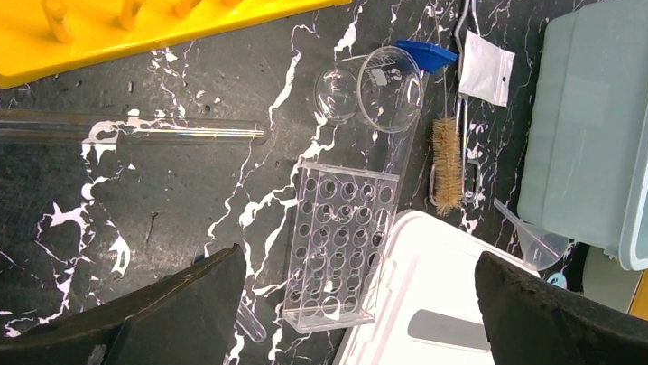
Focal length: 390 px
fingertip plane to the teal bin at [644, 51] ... 10.2in
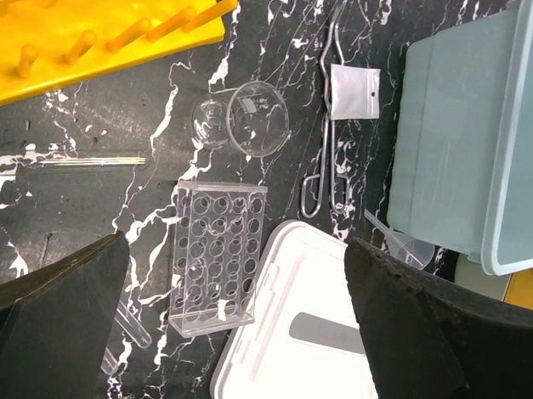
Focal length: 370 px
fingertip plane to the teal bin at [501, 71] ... 9.7in
